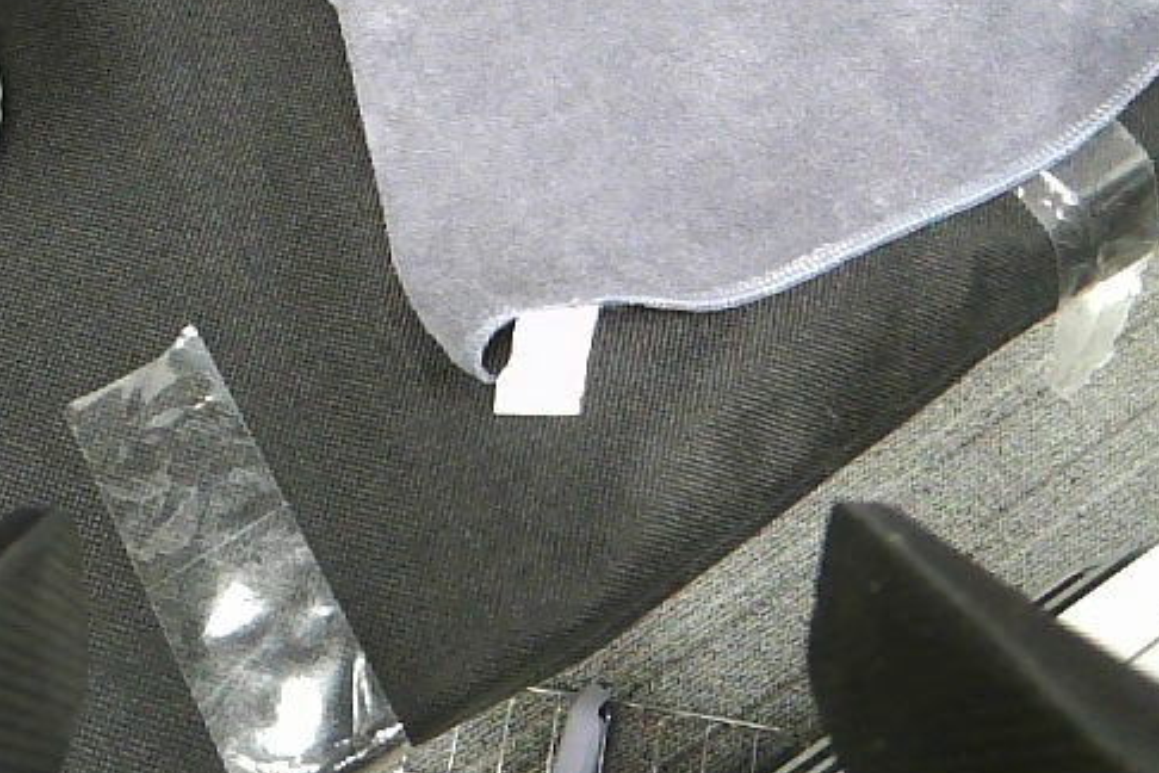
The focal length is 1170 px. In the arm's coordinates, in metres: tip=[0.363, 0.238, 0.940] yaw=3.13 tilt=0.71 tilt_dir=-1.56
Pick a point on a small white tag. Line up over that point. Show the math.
Small white tag: pixel (542, 378)
Spot straight below the gripper: (441, 662)
Offset right in the picture ≈ 0.029 m
Offset up in the picture ≈ 0.080 m
Picture right, in the arm's axes = (cos(yaw), sin(yaw)) = (cos(3.13), sin(3.13)) = (-1.000, 0.012)
Picture up, in the arm's axes = (-sin(yaw), cos(yaw)) = (-0.012, -1.000)
Move = offset right * picture right + offset up * picture up = 0.029 * (-1.000, 0.012) + 0.080 * (-0.012, -1.000) = (-0.030, -0.080) m
New position = tip + move = (0.363, 0.238) + (-0.030, -0.080) = (0.333, 0.158) m
Length of the move = sqrt((-0.030)^2 + (-0.080)^2) = 0.085 m
Lined up already (within 0.02 m)? 0.085 >= 0.02, so no
